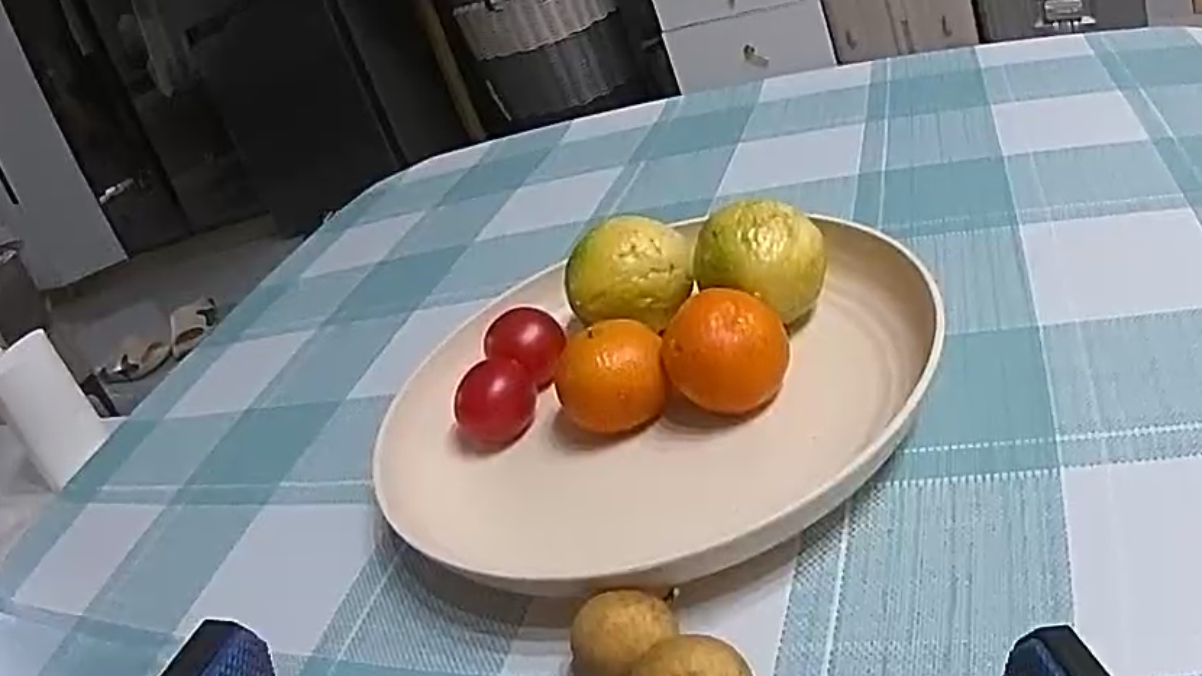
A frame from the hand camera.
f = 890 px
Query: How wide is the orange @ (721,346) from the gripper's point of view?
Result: The estimated width of the orange @ (721,346) is 0.039 m.
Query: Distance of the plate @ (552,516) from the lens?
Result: From the viewpoint of this photo, the plate @ (552,516) is 0.278 m away.
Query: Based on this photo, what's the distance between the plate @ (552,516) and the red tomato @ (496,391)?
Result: The real-world distance between the plate @ (552,516) and the red tomato @ (496,391) is approximately 0.055 m.
